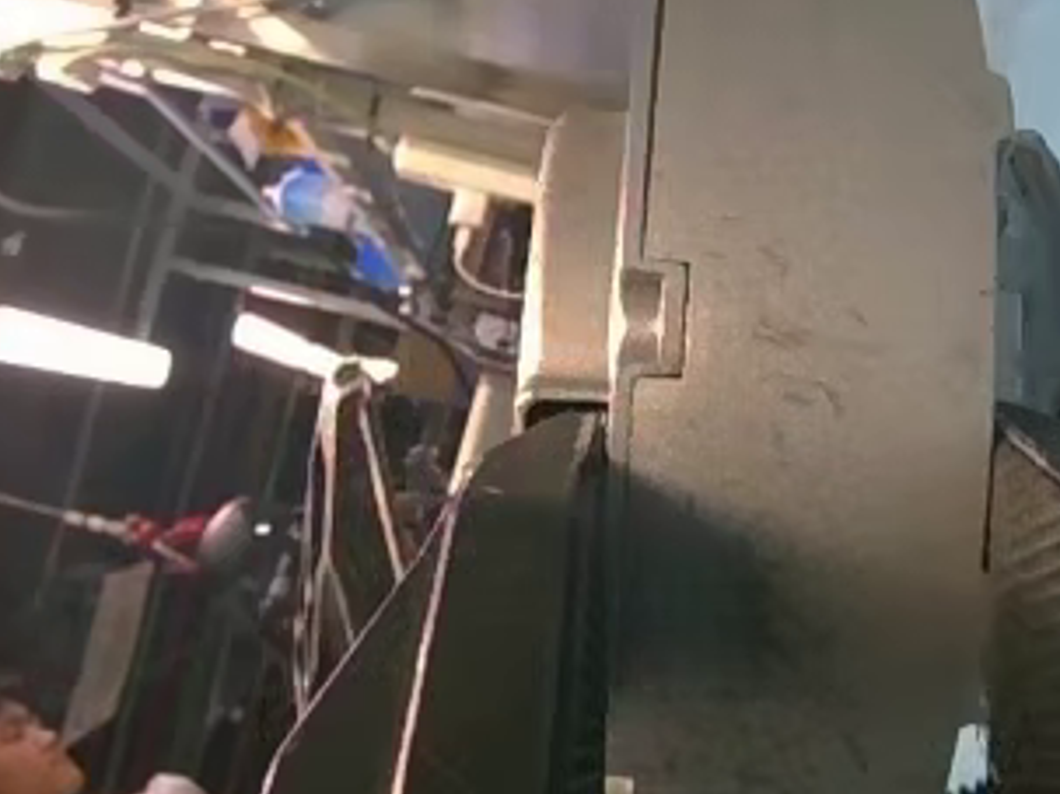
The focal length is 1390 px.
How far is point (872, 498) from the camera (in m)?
0.091
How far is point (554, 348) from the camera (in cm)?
10.4
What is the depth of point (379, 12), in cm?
97.9
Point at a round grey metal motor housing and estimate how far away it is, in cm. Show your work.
Position in the image: (788, 508)
Edge pixels: (614, 427), (988, 443)
Span in pixels = √((988 − 614)² + (443 − 427)²) = 374 px
Physical span ≈ 2.5 cm
Distance from the camera = focal length × physical span / span in pixels = 1390 × 2.5 / 374 = 9.3 cm
